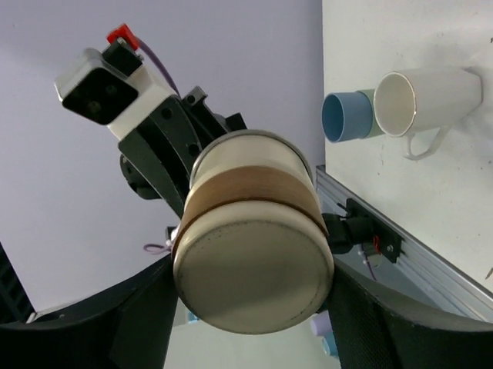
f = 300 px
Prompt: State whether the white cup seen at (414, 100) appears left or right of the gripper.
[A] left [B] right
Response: [B] right

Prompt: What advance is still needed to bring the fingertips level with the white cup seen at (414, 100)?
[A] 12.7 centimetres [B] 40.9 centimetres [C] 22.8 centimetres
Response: [C] 22.8 centimetres

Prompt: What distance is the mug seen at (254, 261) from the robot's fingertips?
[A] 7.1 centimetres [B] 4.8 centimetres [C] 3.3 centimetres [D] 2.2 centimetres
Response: [B] 4.8 centimetres

